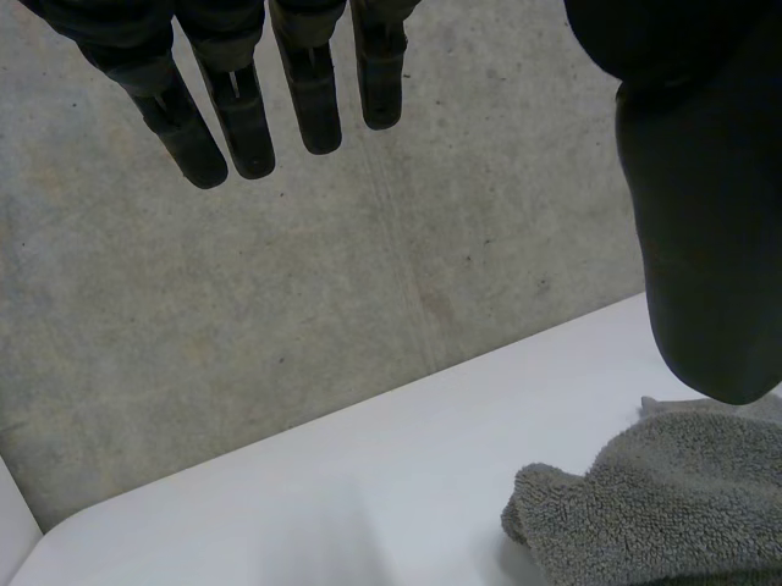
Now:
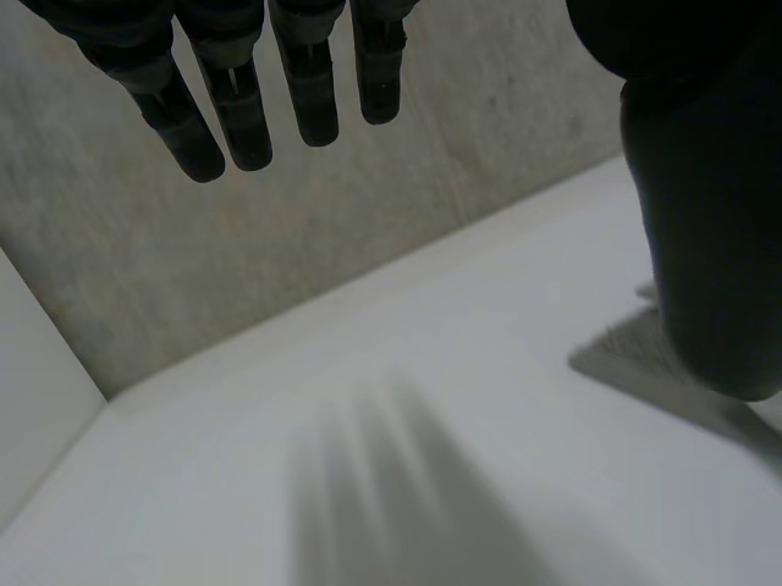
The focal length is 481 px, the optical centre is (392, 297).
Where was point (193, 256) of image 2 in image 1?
[158, 386]
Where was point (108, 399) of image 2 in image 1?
[44, 532]
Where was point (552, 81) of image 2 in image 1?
[526, 245]
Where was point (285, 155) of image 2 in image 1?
[263, 292]
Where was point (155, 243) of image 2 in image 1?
[121, 371]
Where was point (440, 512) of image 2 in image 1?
out of view
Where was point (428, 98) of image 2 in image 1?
[408, 252]
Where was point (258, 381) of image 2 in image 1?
[208, 548]
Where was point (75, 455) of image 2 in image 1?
out of view
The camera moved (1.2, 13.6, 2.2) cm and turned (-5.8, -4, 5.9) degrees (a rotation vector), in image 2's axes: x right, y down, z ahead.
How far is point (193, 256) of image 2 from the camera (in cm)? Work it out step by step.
In image 1: (158, 386)
Lens distortion: small
Corrected for the turn = (158, 386) rotated by (5.8, 4, -5.9) degrees = (209, 355)
Parallax in y = 355 - 256 = 99 px
Pixels from centre = 355 - 297 = 58 px
Depth = (focal length × move down - pixels from centre × move ahead) / parallax = (481 × 13.6 - 58 × 2.2) / 99 = (6541.6 - 127.6) / 99 = 6414 / 99 = 64.8 cm
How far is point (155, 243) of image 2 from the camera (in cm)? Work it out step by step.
In image 1: (121, 371)
Lens distortion: small
Corrected for the turn = (121, 371) rotated by (5.8, 4, -5.9) degrees = (173, 345)
Parallax in y = 345 - 243 = 102 px
Pixels from centre = 345 - 297 = 48 px
Depth = (focal length × move down - pixels from centre × move ahead) / parallax = (481 × 13.6 - 48 × 2.2) / 102 = (6541.6 - 105.6) / 102 = 6436 / 102 = 63.1 cm
